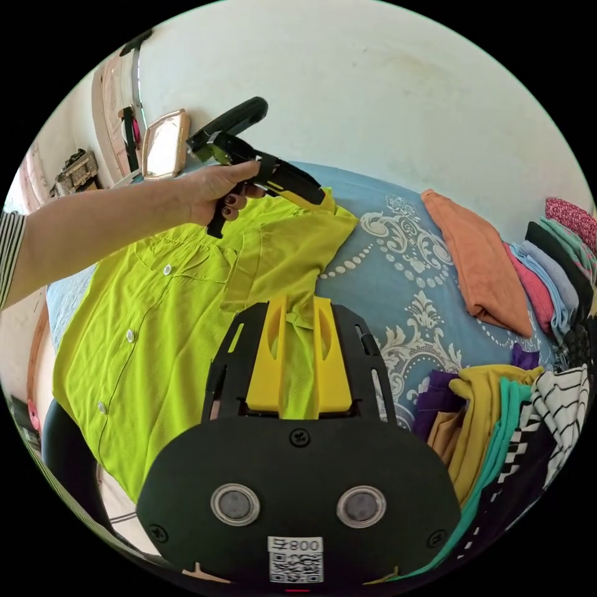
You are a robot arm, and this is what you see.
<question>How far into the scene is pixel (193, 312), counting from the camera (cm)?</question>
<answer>24.5 cm</answer>
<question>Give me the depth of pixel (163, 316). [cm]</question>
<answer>23.7 cm</answer>
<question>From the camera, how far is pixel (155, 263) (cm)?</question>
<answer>30.1 cm</answer>
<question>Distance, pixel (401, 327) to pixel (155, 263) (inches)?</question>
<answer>19.5 in</answer>
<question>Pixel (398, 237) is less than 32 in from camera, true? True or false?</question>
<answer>true</answer>
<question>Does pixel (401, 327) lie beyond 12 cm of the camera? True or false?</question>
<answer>true</answer>
